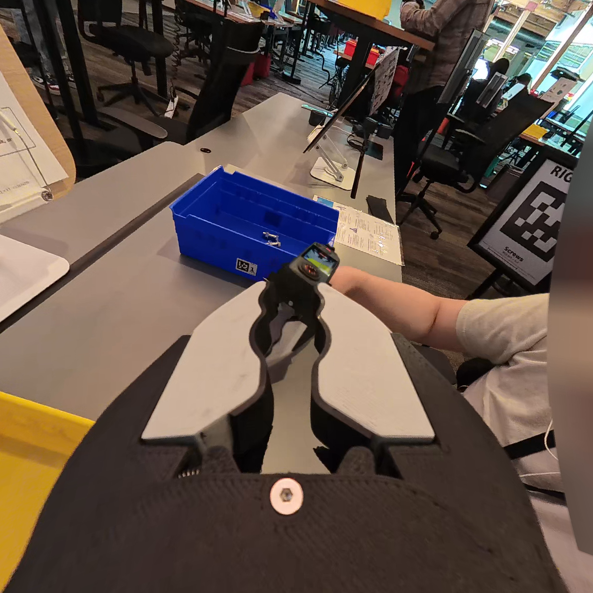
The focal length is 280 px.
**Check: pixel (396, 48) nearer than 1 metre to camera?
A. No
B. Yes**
A

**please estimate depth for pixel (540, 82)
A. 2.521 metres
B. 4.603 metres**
B

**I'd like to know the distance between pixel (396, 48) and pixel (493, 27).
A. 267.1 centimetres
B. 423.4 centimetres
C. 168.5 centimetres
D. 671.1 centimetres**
B

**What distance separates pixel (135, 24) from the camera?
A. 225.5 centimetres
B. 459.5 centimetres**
B

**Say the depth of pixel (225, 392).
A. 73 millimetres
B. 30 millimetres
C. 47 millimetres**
A

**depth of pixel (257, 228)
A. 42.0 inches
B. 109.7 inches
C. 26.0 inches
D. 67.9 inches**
C

